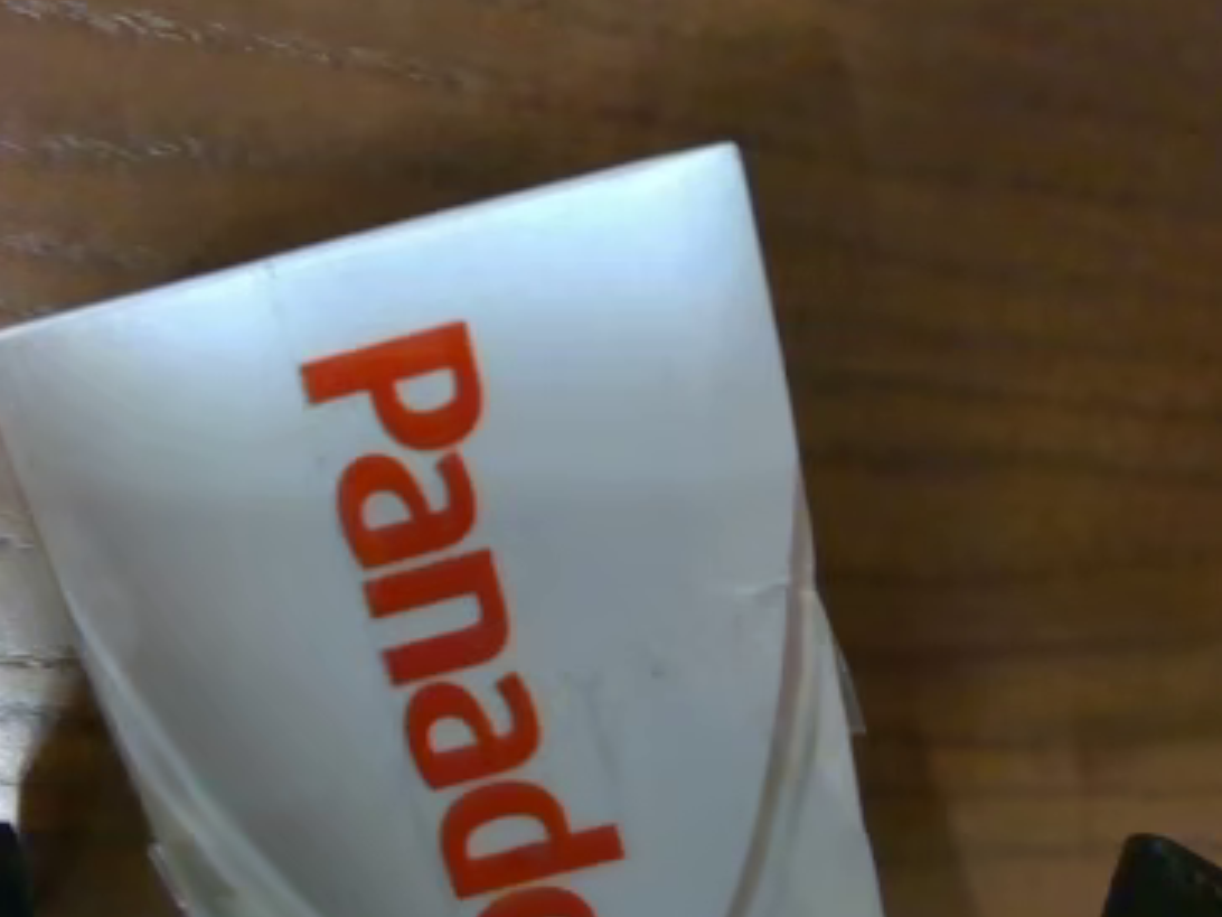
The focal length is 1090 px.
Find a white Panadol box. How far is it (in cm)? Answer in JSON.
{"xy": [404, 455], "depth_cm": 6.8}
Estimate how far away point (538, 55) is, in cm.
9.3
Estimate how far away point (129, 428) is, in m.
0.07
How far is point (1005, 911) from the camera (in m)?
0.11
